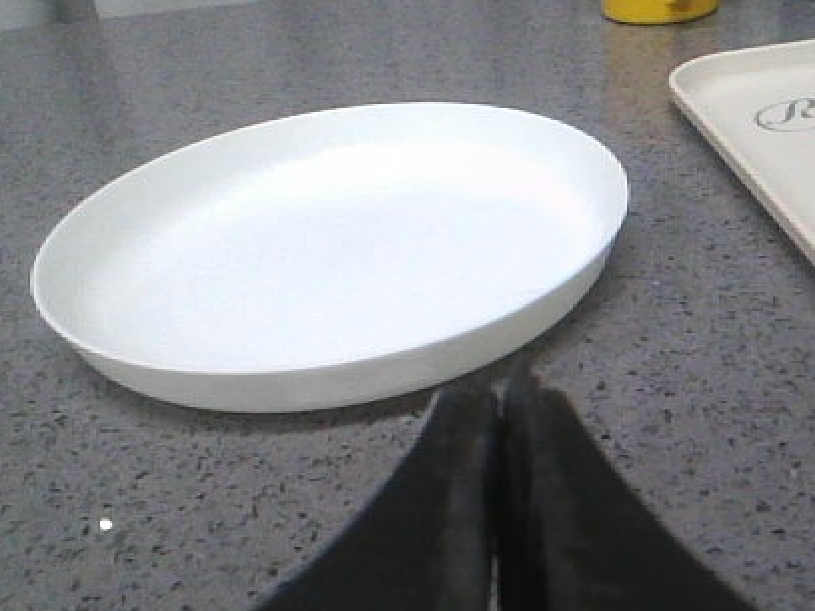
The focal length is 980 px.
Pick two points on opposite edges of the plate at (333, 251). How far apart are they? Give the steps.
Real size ≈ 17.0 cm
Edge pixels: (39, 311), (627, 207)
Size in the image = sqrt((627 - 39)^2 + (311 - 207)^2) = 597 px
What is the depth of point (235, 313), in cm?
30.3
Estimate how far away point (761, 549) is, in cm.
19.7
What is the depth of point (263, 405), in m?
0.25
